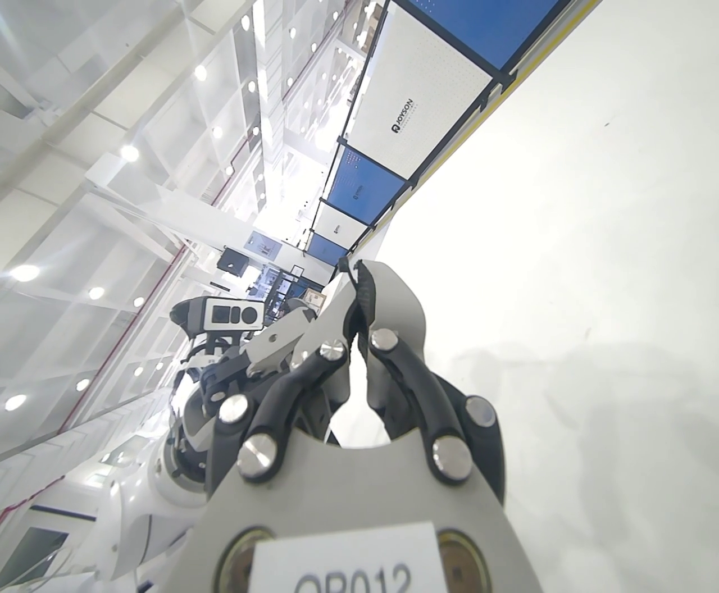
What's the distance from my viewpoint to pixel (112, 62)?
Answer: Seen from the camera, pixel (112, 62) lies at a depth of 3.38 meters.
Depth reading at pixel (195, 90)?
Answer: In this image, the depth of pixel (195, 90) is roughly 4.35 meters.
Pixel (606, 480) is how far from the camera?
Answer: From where the picture was taken, pixel (606, 480) is about 0.12 meters away.
What's the camera's distance to pixel (108, 364)?
Answer: The image puts pixel (108, 364) at a depth of 4.60 meters.
Say whether pixel (153, 242) sits closer to the lens than pixel (378, 397) does. True or false?
Answer: False.
What's the distance to pixel (336, 113) from the camera position?
Answer: Pixel (336, 113) appears at a camera distance of 5.80 meters.
Calculate the distance from pixel (112, 62) to pixel (606, 480).
Answer: The 3D distance between pixel (112, 62) and pixel (606, 480) comes to 5.76 meters.
